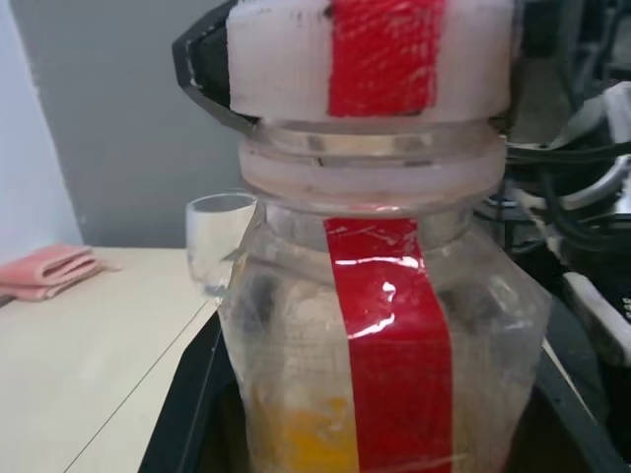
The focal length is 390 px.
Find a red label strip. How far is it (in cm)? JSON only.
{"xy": [386, 39], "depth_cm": 5.4}
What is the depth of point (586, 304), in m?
0.742
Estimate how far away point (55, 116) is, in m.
0.679
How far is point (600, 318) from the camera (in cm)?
69.2
